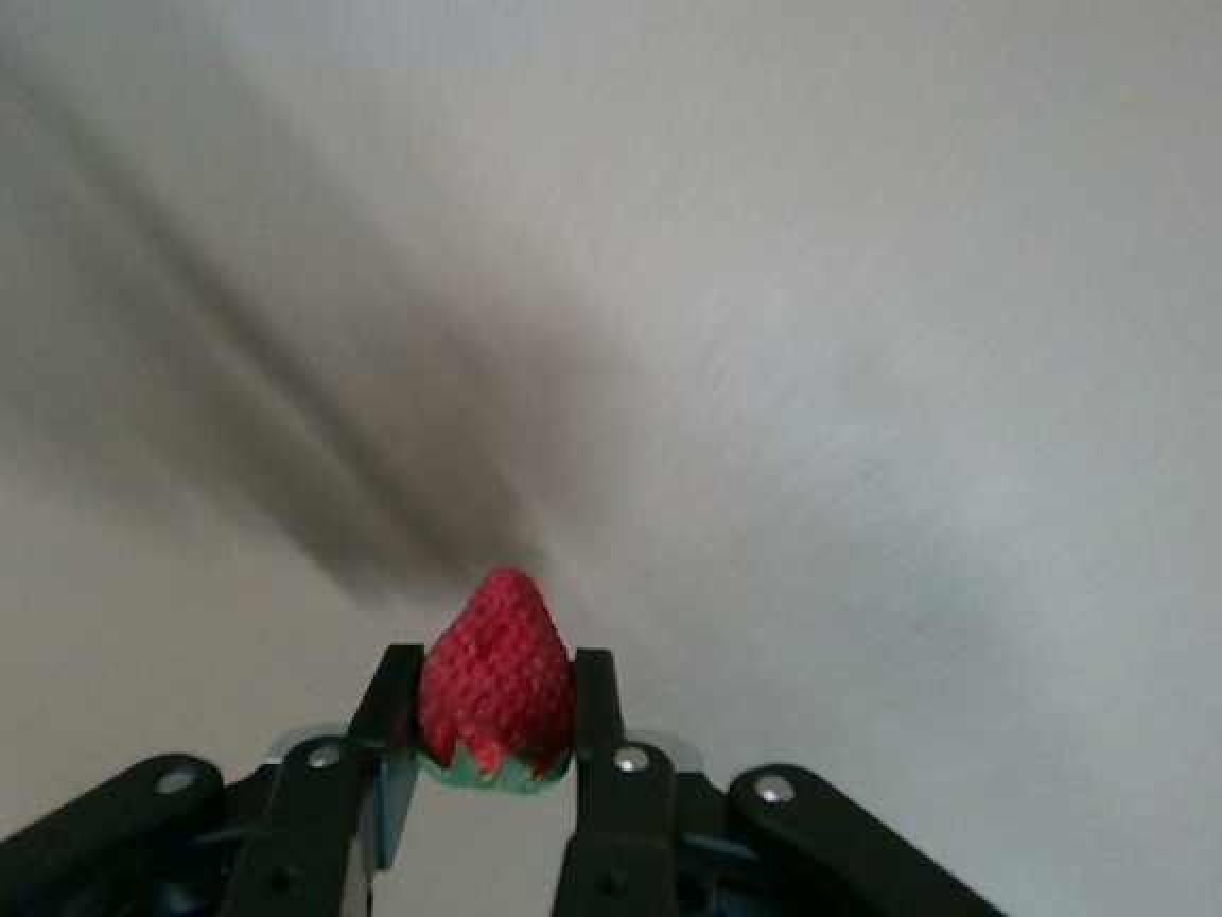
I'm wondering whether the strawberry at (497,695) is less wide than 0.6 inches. No
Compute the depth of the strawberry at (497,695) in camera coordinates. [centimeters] About 13.7 centimeters
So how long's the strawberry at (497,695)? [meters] About 0.038 meters
